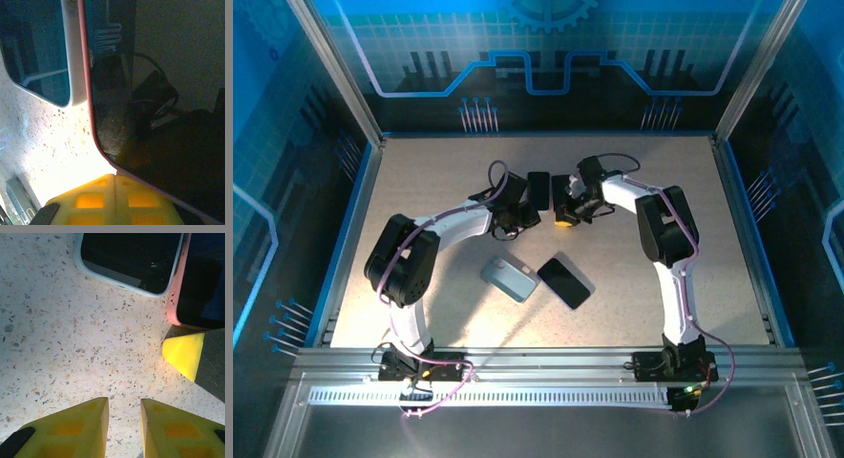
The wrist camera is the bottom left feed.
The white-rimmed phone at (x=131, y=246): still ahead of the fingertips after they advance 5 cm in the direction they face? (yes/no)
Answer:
yes
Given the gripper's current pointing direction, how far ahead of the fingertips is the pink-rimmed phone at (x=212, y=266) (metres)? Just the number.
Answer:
0.107
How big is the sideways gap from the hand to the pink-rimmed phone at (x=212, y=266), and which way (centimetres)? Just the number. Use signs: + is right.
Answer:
7.3
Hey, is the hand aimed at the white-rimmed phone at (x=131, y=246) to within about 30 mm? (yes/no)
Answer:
no
